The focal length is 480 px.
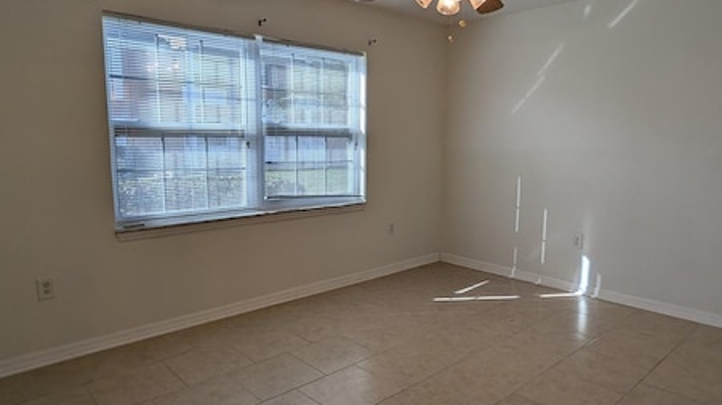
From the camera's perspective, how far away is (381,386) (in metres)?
2.49

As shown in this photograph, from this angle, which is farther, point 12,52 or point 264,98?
point 264,98

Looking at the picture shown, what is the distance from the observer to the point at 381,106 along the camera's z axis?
170 inches

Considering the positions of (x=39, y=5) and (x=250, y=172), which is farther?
(x=250, y=172)

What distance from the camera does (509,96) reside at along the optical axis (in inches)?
170

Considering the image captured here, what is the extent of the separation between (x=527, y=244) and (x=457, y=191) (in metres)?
0.91

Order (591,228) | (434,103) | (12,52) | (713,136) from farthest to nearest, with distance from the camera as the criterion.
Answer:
1. (434,103)
2. (591,228)
3. (713,136)
4. (12,52)

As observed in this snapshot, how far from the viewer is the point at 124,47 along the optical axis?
291 cm

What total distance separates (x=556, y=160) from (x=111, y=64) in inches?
134

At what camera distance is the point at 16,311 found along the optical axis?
2.64 m

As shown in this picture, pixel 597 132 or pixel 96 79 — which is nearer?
pixel 96 79

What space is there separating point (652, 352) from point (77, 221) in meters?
3.50

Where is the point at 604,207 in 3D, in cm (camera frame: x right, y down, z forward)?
(196, 4, 380)

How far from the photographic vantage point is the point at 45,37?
2.62 metres

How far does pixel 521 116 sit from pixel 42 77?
11.7 ft

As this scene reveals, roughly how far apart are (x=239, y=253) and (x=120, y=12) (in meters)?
1.71

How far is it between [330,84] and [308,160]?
2.20 feet

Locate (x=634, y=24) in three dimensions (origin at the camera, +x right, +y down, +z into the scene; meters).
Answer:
(2.03, -1.31, 3.50)

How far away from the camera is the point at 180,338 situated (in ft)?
10.2

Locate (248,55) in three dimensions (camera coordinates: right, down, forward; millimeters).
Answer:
(-798, -1053, 3454)

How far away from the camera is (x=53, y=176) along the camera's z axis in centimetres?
271

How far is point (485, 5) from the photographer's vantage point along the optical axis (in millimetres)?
2512

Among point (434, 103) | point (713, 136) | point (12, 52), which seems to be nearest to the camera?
point (12, 52)
